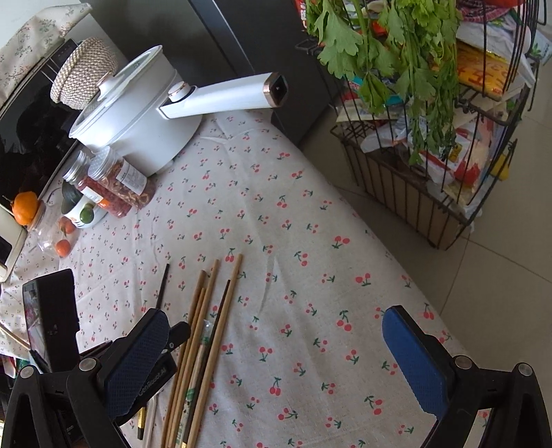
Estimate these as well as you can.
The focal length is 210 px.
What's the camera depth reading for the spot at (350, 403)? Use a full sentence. The spot at (350, 403) has a depth from the camera of 16.8 cm.
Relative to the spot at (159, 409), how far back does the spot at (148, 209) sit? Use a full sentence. The depth gap between the spot at (159, 409) and the farther spot at (148, 209) is 17.7 cm.
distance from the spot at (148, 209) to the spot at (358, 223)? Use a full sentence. The distance separating the spot at (148, 209) and the spot at (358, 223) is roughly 34.5 cm.
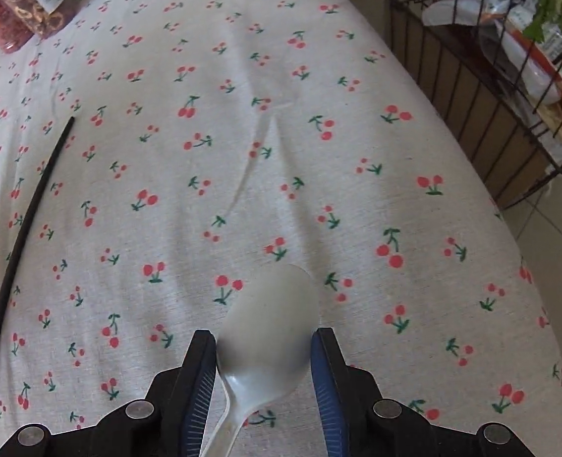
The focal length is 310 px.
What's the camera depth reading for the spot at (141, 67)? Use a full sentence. The spot at (141, 67) has a depth from the camera of 24.5 cm.
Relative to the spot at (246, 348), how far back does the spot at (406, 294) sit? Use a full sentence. The depth gap between the spot at (246, 348) and the farther spot at (406, 294) is 4.0 cm.
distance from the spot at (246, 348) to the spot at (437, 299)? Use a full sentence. The distance separating the spot at (246, 348) and the spot at (437, 299) is roughly 9.1 cm.
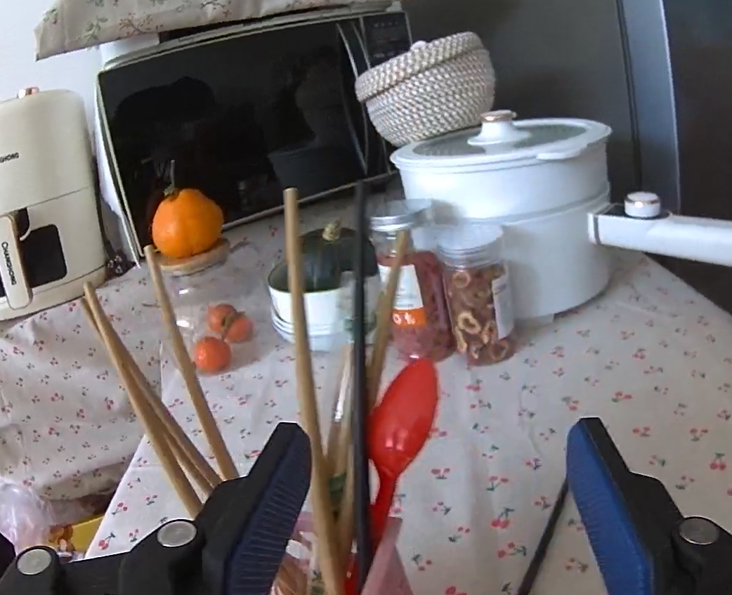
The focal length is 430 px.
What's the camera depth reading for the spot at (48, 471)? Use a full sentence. The spot at (48, 471) has a depth from the camera of 60.0 cm.
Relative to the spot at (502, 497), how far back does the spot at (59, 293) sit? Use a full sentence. The depth gap between the spot at (502, 497) and the farther spot at (59, 293) is 31.5 cm.
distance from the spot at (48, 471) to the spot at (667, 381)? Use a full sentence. The distance separating the spot at (48, 471) and the spot at (667, 381) is roughly 75.2 cm.
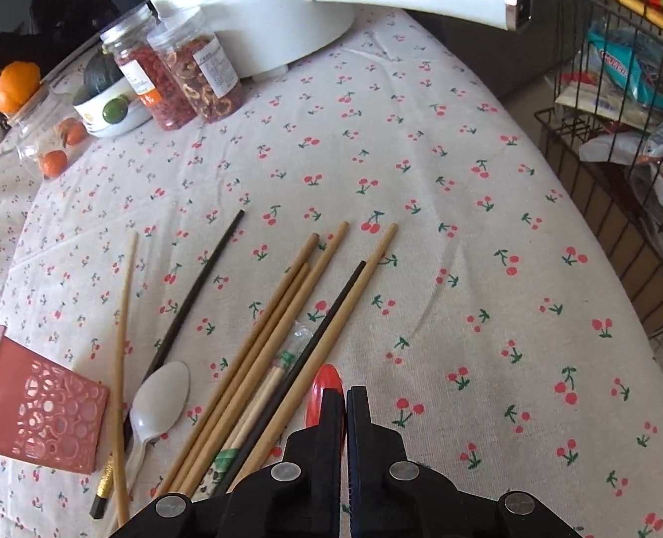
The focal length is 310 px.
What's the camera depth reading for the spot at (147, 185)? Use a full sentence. The spot at (147, 185) has a depth from the camera of 33.3 cm.
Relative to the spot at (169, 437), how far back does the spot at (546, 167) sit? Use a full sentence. The depth gap between the spot at (169, 437) and the farther spot at (546, 167) is 3.0 cm.
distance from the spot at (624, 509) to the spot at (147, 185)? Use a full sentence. The distance separating the spot at (624, 509) and the spot at (147, 185) is roughly 44.3 cm.
